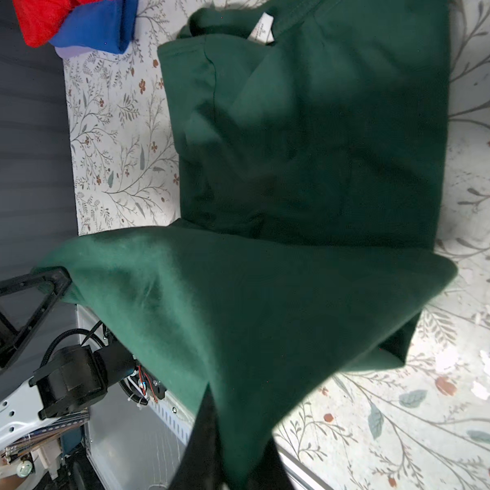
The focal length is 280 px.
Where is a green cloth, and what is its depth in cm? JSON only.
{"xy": [308, 121], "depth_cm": 21.7}
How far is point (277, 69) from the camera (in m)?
0.218
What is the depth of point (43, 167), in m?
0.609
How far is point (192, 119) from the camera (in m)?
0.279
